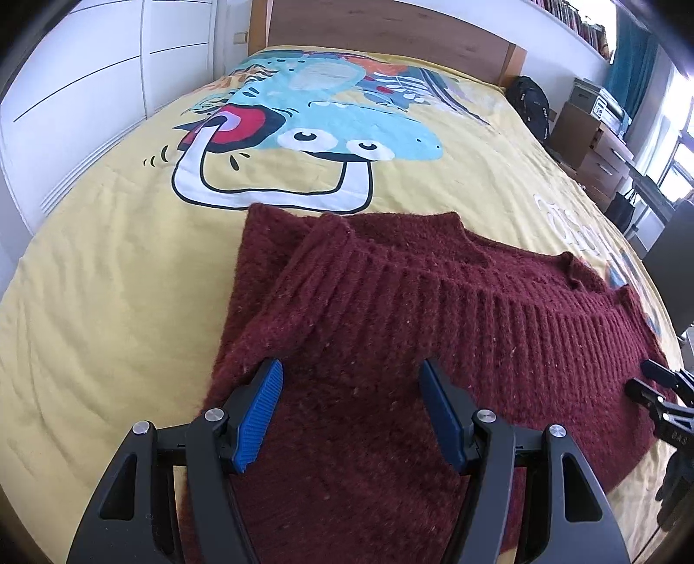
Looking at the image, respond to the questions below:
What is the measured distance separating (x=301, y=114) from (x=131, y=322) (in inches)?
16.62

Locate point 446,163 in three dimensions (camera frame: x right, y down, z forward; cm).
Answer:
(14.2, -18.4, 33.4)

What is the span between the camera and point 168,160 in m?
0.269

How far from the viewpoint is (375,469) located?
0.096 metres

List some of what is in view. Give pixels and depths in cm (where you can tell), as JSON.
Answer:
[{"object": "yellow bedspread", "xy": [108, 269]}, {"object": "wooden headboard", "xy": [390, 31]}, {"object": "blue cartoon creature", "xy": [347, 129], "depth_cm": 35.8}, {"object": "folded maroon sweater", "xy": [390, 347], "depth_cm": 12.4}]

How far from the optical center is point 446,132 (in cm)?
45.3

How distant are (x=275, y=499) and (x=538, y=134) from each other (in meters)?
1.736

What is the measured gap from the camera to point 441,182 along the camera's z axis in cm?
29.1

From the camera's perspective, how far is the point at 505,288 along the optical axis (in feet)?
0.530

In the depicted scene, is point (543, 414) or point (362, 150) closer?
point (543, 414)

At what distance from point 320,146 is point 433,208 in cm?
16.8

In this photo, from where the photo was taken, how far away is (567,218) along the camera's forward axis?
339mm

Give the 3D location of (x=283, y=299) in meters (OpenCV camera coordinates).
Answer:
(-0.032, 0.004, 0.128)

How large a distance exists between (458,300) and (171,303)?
0.184 meters

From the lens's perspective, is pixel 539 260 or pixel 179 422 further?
pixel 539 260

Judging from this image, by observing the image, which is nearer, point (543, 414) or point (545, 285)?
point (543, 414)

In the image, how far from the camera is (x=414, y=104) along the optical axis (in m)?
0.605

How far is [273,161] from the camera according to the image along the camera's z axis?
0.890ft
